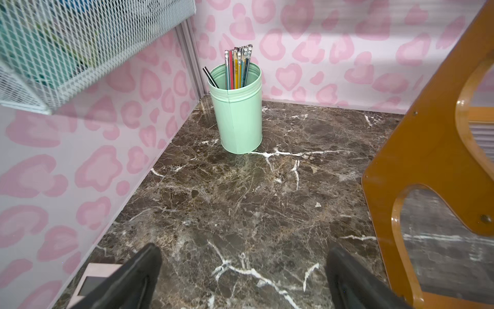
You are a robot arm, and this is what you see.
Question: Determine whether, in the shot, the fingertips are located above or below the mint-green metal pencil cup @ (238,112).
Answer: below

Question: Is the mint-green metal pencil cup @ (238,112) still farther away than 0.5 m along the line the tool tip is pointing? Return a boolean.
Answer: false

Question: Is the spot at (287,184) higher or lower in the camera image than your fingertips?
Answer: higher

